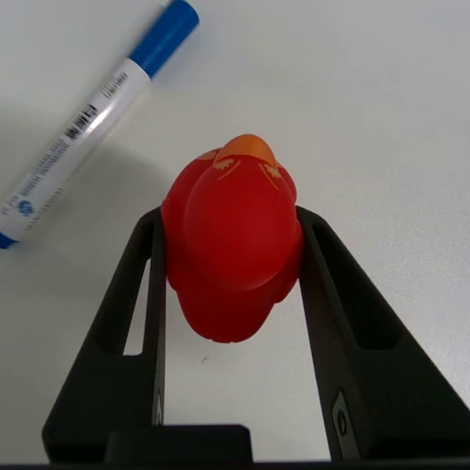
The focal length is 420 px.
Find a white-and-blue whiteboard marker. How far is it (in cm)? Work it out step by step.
Position in the image: (34, 194)
Edge pixels: (77, 113), (104, 135)
Size in the image = √((104 − 77)² + (135 − 113)²) = 35 px
Real size ≈ 1.5 cm
Depth = focal length × real size ÷ size in the image = 420 × 1.5 ÷ 35 = 18.0 cm
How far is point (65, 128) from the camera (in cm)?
19.7
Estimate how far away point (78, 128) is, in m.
0.194
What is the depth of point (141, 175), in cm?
20.6
